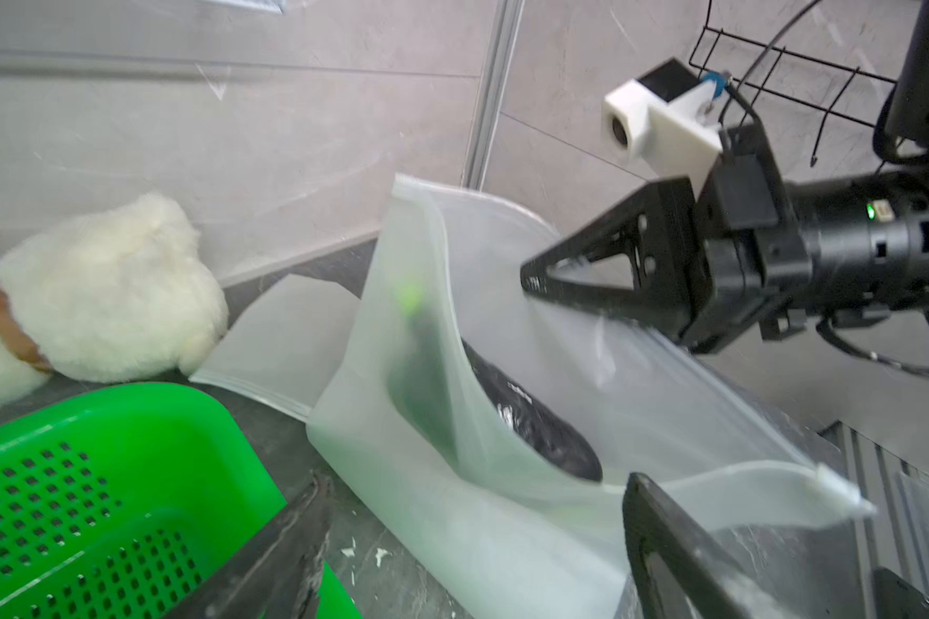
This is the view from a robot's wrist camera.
If the gripper moves 20 cm in the direction it points, is it still short of the green basket near (127, 489), or not? (Y/N)
Answer:
N
Side of the green basket near (127, 489) with respect to the end effector: left or right?
Answer:
left
